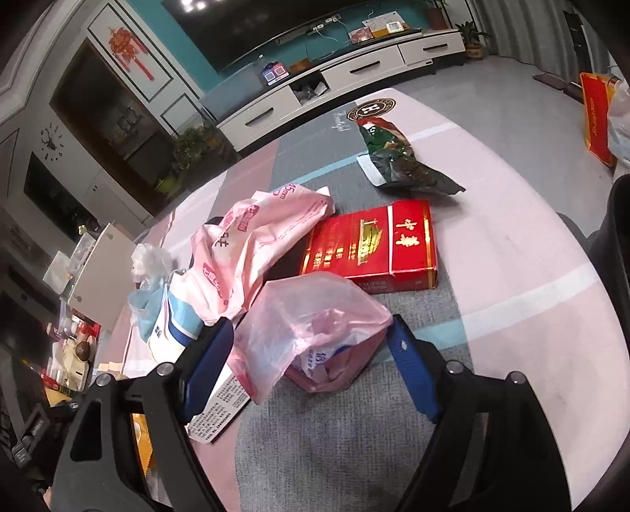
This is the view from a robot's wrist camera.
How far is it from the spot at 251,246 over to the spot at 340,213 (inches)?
3.6
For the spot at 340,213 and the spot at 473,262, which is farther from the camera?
spot at 340,213
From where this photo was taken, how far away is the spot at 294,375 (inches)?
4.3
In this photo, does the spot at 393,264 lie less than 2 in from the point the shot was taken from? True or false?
false
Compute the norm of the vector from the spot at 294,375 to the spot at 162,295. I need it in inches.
8.1
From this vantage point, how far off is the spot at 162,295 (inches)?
9.3
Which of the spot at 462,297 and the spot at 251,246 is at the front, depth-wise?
spot at 462,297
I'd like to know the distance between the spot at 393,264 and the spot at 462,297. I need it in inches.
1.9
